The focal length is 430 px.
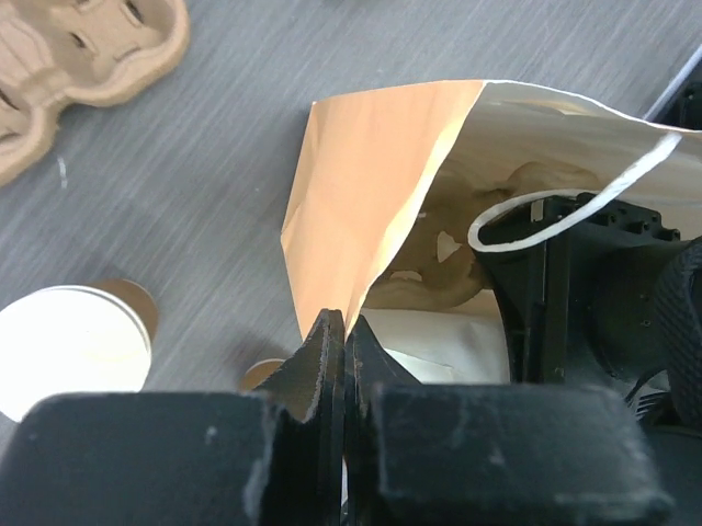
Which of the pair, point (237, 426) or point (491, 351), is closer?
point (237, 426)

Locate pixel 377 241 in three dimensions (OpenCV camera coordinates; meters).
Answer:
(0.008, -0.007, 0.126)

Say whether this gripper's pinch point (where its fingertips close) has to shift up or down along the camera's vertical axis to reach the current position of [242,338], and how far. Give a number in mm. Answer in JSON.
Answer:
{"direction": "down", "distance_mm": 46}

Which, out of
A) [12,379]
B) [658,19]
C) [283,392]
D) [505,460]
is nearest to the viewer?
[505,460]

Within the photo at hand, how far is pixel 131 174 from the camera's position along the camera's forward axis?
33.8 centimetres

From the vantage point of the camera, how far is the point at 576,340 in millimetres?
166

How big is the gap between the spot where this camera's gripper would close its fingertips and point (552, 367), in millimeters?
87

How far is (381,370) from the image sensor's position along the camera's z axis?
0.294 ft

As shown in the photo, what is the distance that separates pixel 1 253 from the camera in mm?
328

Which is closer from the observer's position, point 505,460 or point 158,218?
point 505,460

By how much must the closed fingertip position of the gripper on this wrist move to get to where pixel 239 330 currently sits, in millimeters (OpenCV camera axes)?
(-95, 39, 228)

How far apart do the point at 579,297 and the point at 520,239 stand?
0.048 metres

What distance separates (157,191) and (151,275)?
6.9cm

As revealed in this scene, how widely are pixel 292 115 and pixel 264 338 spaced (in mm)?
193

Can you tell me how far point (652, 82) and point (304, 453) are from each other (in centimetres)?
52.8

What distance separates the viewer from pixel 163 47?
0.282 metres

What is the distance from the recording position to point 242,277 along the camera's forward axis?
371mm

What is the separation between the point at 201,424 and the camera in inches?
1.27

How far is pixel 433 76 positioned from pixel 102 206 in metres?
0.298

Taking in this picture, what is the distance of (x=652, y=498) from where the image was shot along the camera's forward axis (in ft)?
0.097

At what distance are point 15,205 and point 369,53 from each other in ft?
0.999

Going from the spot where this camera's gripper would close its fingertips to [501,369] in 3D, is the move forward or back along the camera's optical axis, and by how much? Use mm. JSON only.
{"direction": "forward", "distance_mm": 65}

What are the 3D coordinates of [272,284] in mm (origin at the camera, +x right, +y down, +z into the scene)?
(-69, 17, 377)

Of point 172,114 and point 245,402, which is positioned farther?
point 172,114

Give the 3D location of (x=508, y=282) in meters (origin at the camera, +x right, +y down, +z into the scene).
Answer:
(0.081, 0.009, 0.224)

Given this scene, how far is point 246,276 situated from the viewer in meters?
0.371

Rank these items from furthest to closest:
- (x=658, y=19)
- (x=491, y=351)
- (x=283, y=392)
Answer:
1. (x=658, y=19)
2. (x=491, y=351)
3. (x=283, y=392)
